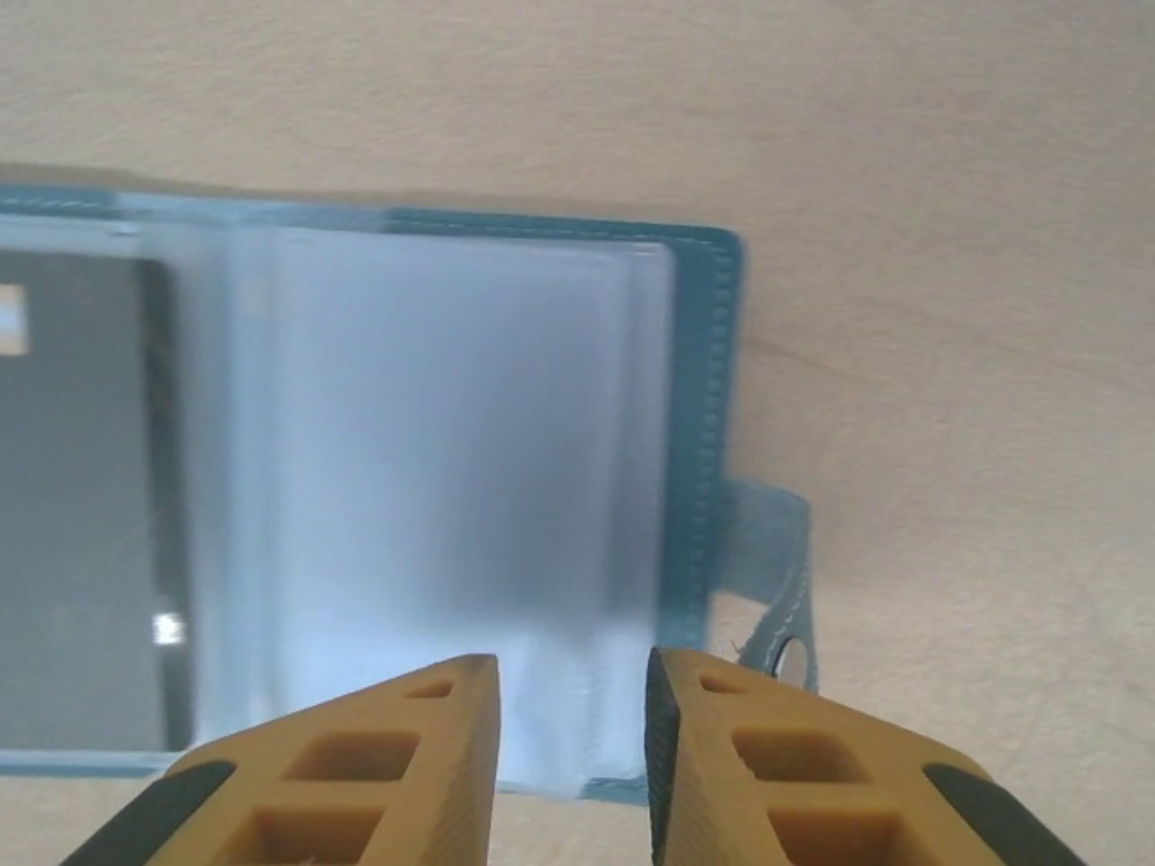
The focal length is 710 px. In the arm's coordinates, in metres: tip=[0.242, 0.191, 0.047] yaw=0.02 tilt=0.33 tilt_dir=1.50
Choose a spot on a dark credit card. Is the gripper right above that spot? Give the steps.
Dark credit card: at (82, 506)
Going straight down, the gripper lands at: (574, 600)
Error right in the image: about -0.083 m
Error up in the image: about 0.018 m
Image right, in the arm's axes = (cos(yaw), sin(yaw)) = (cos(0.02), sin(0.02)) = (1.000, 0.020)
Image up, in the arm's axes = (-sin(yaw), cos(yaw)) = (-0.020, 1.000)
Move = error right * image right + error up * image up = -0.083 * (1.000, 0.020) + 0.018 * (-0.020, 1.000) = (-0.083, 0.016) m
Goal = tip + move = (0.242, 0.191) + (-0.083, 0.016) = (0.159, 0.207) m
Length of the move = sqrt((-0.083)^2 + 0.016^2) = 0.085 m
Lined up (within 0.02 m)? 0.085 >= 0.02, so no
